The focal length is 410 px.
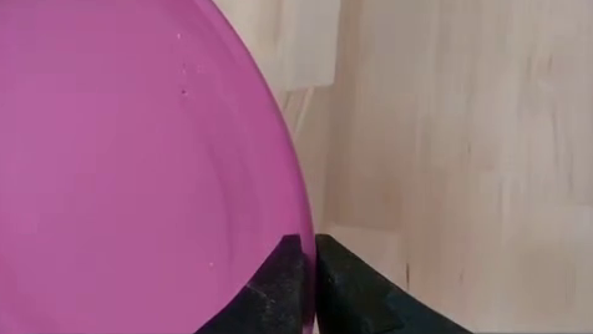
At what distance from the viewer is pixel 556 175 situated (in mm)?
160

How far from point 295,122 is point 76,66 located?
0.144 meters

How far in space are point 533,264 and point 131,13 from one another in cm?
17.0

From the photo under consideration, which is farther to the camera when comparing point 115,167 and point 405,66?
point 405,66

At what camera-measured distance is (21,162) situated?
137mm

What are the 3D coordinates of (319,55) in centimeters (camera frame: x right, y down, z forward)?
(1.3, -6.6, 24.4)

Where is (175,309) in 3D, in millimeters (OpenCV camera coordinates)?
(-41, 48, 131)

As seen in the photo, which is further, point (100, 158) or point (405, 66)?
point (405, 66)

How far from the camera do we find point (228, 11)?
307mm

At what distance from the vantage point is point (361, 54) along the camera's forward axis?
0.738 ft

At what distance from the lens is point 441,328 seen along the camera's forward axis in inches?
2.41

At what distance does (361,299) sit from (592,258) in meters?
0.126

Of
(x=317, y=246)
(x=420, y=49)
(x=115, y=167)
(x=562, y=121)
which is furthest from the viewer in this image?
(x=420, y=49)

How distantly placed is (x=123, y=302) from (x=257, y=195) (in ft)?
0.217

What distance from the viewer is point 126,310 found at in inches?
5.36

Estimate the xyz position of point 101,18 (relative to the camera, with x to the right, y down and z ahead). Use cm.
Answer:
(-5.8, -4.4, 11.8)

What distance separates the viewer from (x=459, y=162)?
0.185m

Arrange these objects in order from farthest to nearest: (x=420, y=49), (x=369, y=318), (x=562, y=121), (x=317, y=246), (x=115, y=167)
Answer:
(x=420, y=49)
(x=562, y=121)
(x=115, y=167)
(x=317, y=246)
(x=369, y=318)

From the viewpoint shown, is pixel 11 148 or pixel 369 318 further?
pixel 11 148

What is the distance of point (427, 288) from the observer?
0.187 meters

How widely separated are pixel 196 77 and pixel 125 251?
64mm

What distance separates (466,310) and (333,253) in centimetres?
11.4

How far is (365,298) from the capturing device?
7.0cm
